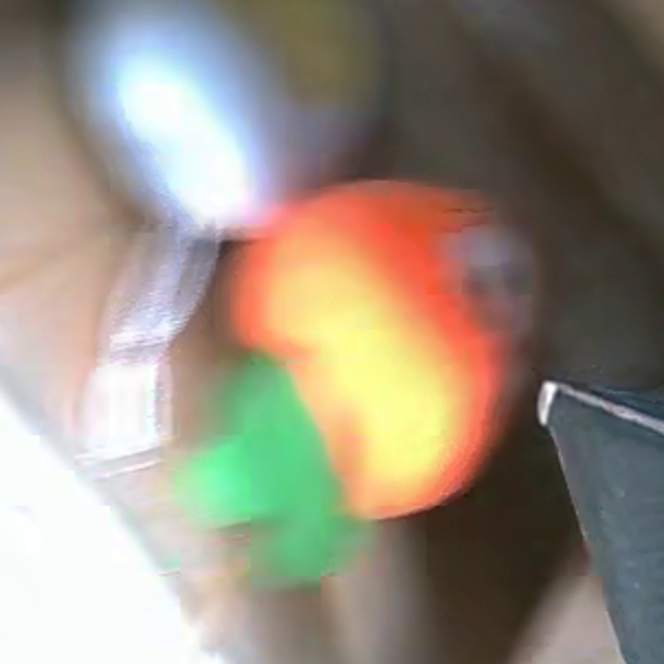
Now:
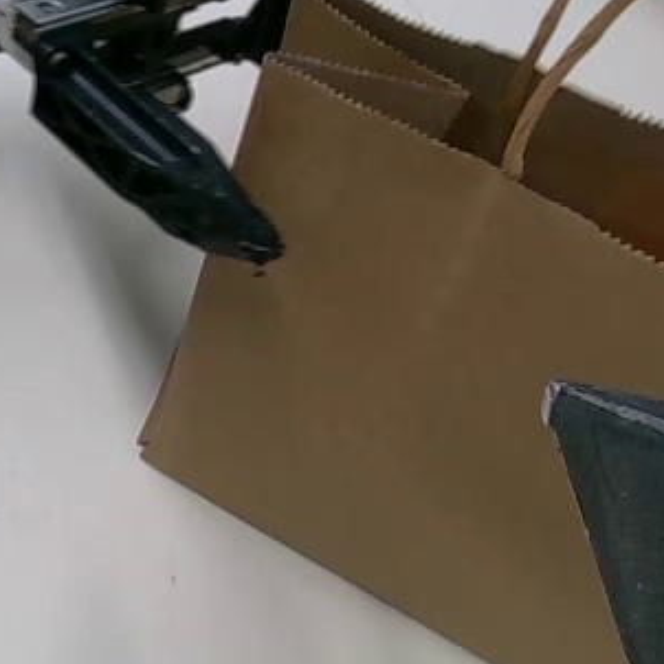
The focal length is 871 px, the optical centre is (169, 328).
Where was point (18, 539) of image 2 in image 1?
out of view
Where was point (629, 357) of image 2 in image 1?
out of view
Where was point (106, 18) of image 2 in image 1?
out of view
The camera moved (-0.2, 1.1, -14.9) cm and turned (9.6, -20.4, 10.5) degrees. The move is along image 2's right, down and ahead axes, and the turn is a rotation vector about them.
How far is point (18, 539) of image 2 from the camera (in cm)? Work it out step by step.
In image 1: out of view, so can't triangulate
Depth ≈ 26.9 cm
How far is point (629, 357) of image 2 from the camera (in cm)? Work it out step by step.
In image 1: out of view, so can't triangulate
Depth ≈ 18.1 cm
